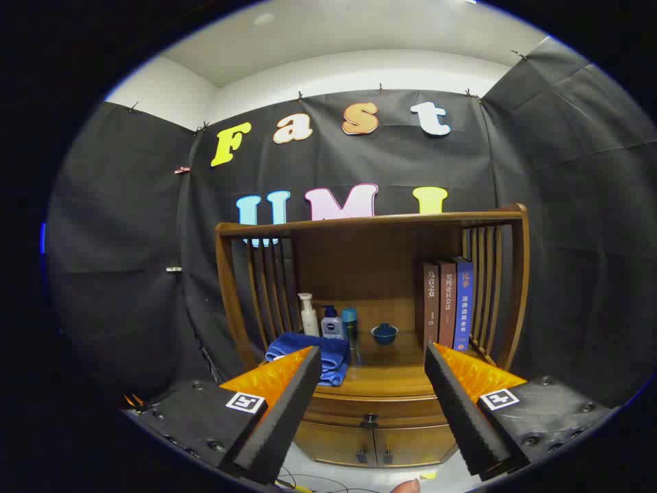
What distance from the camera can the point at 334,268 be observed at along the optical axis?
0.692 metres

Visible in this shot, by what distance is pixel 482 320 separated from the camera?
415mm

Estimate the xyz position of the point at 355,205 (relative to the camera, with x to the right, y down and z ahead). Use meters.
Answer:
(0.118, -0.217, 1.000)

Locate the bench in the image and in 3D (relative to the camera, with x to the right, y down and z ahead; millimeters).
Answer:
(384,376), at (108, 326, 399)

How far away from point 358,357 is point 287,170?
101.6 centimetres

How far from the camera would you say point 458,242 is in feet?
1.928

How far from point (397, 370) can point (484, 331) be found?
0.759 ft

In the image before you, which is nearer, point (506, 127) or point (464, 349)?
point (464, 349)

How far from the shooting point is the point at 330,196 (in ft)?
3.391

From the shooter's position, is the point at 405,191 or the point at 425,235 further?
the point at 405,191

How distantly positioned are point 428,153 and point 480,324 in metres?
0.921

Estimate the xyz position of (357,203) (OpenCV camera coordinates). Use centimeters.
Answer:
(12.7, -22.4, 99.9)

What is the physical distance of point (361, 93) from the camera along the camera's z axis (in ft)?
3.437

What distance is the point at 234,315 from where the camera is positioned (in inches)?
16.01

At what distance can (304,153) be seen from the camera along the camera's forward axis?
3.555ft

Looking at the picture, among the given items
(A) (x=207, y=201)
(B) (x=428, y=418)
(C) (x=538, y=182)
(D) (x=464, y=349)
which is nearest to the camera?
(B) (x=428, y=418)

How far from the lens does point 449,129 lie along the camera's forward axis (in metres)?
0.910

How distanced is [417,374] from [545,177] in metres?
0.980
